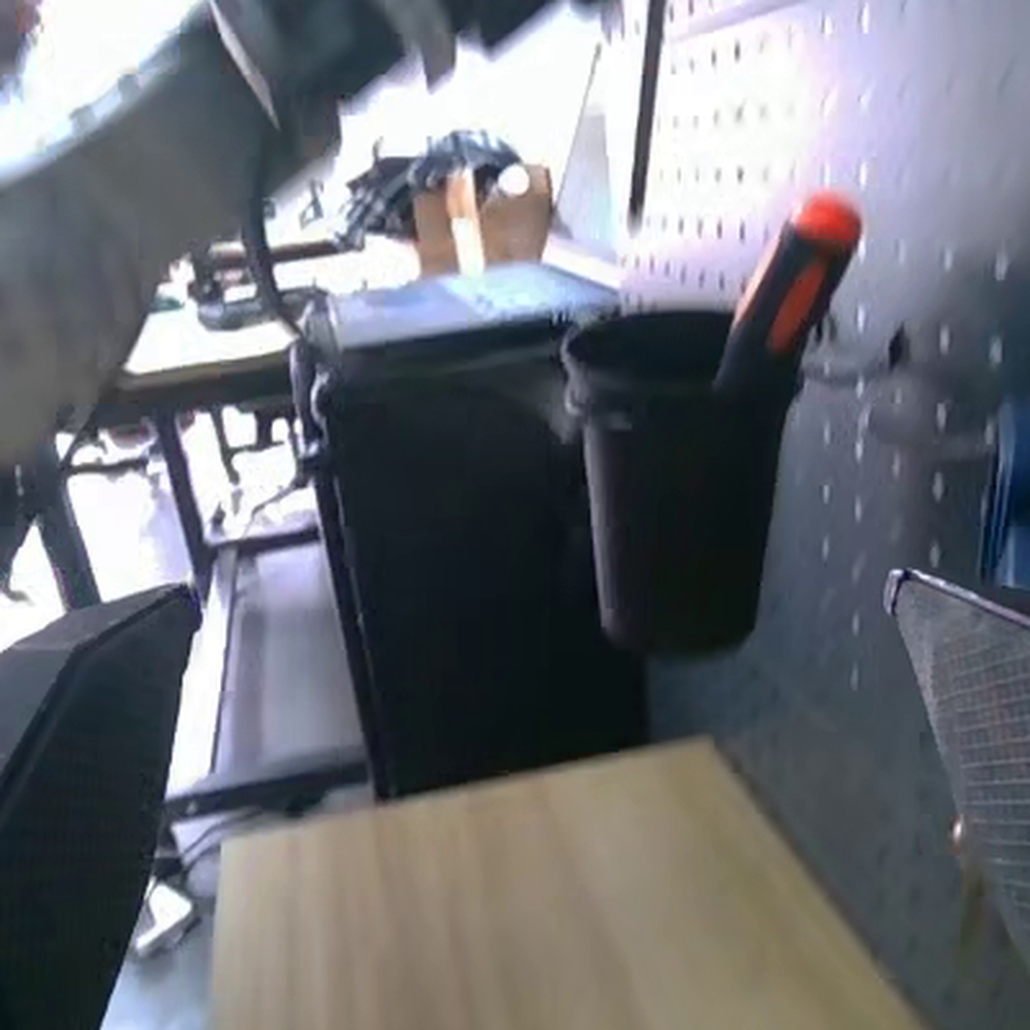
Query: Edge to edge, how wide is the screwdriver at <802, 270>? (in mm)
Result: Close to 25 mm.
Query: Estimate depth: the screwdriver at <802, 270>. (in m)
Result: Maybe 0.312 m.
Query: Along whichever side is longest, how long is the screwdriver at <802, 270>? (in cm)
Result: Somewhere around 6.6 cm.
